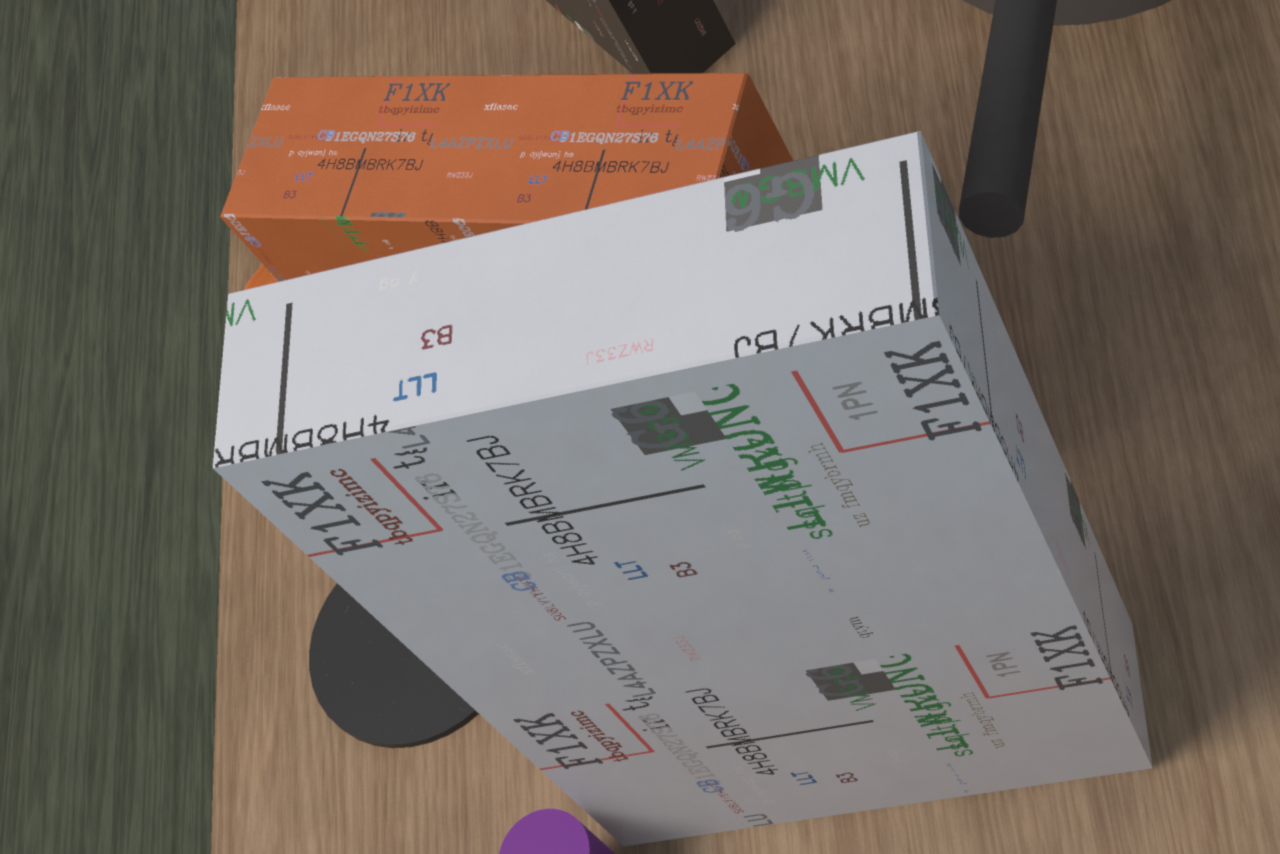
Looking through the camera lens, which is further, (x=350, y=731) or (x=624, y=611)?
(x=350, y=731)

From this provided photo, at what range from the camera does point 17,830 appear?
4.573ft

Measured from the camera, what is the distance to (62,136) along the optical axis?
166.4cm

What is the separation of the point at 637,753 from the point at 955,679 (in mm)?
112

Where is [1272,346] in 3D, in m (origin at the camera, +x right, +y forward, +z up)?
(0.229, 0.831, 0.029)

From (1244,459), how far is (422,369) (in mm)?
360

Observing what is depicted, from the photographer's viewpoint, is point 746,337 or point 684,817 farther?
point 684,817

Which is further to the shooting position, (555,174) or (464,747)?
(464,747)

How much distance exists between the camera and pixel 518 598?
2.139 feet

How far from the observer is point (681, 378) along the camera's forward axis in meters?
0.552

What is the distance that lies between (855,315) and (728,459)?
6.6cm

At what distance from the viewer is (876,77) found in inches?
37.60

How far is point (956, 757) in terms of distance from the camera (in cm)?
75.9

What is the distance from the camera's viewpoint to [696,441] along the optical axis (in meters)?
0.578

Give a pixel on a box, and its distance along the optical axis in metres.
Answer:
(702, 497), 0.603 metres

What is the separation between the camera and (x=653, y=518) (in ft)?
2.009

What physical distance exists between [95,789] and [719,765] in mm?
831

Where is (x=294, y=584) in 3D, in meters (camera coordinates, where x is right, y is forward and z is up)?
(-0.141, 0.935, -0.064)
